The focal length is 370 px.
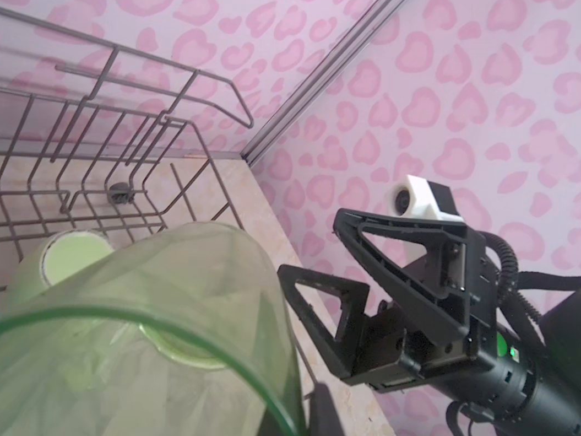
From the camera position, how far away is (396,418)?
29.98 inches

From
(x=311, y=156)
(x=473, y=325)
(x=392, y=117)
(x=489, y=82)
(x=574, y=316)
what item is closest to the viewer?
(x=473, y=325)

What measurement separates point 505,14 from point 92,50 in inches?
25.03

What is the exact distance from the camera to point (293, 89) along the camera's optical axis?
0.775 metres

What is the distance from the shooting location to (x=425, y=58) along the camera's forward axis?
2.185 ft

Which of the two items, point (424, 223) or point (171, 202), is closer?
point (424, 223)

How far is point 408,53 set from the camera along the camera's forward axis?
0.680 meters

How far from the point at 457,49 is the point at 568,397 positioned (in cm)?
57.0

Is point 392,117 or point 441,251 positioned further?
point 392,117

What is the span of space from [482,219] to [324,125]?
35.9cm

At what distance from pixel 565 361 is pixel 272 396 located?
0.746ft

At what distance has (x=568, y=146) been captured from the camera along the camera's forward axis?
569 millimetres

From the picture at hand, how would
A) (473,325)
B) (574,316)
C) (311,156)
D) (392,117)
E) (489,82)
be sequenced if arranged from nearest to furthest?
(473,325)
(574,316)
(489,82)
(392,117)
(311,156)

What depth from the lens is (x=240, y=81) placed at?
26.02 inches

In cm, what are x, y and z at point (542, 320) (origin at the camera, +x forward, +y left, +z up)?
(24.0, -16.3, -6.1)

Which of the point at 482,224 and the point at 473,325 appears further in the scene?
the point at 482,224

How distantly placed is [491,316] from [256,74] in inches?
22.69

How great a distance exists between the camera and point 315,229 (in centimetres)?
83.4

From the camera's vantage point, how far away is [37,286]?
27.9 cm

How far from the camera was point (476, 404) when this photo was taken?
0.755ft

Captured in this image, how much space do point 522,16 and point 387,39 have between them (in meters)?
0.226

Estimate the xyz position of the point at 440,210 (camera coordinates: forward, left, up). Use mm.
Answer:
(272, -111, 6)

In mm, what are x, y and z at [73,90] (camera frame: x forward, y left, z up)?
(490, 290, 161)
